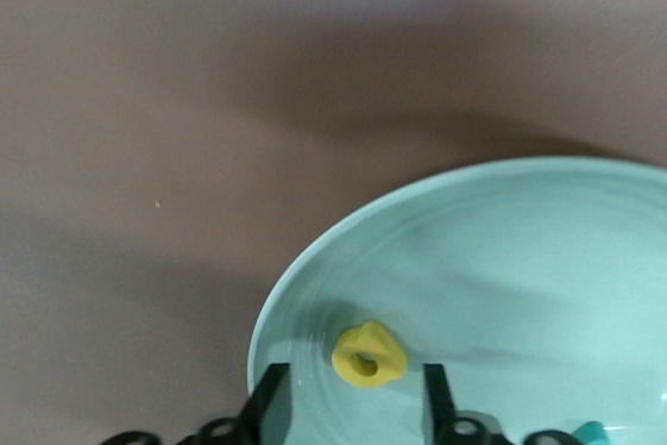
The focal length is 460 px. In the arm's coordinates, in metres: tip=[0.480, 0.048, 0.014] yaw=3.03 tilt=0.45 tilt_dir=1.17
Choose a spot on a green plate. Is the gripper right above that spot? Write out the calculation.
Green plate: pixel (579, 290)
Spot straight below the gripper: (359, 366)
Error right in the picture ≈ 0.076 m
Error up in the picture ≈ 0.035 m
Picture right, in the arm's axes = (cos(yaw), sin(yaw)) = (cos(3.03), sin(3.03)) = (-0.994, 0.111)
Picture up, in the arm's axes = (-sin(yaw), cos(yaw)) = (-0.111, -0.994)
Move = error right × picture right + error up × picture up = 0.076 × (-0.994, 0.111) + 0.035 × (-0.111, -0.994) = (-0.079, -0.026) m
Goal = tip + move = (0.480, 0.048) + (-0.079, -0.026) = (0.401, 0.022) m
Length of the move = √((-0.079)² + (-0.026)²) = 0.083 m
Lined up (within 0.02 m)? 0.083 ≥ 0.02, so no
